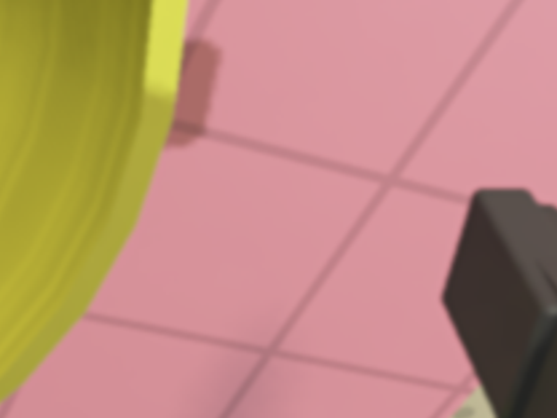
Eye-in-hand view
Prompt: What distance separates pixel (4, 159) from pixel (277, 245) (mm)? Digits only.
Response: 60

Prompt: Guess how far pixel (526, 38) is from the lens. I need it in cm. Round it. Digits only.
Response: 15

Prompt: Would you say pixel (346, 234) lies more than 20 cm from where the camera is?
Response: No

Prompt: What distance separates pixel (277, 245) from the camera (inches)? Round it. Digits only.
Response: 6

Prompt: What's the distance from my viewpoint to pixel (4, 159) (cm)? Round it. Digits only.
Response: 11

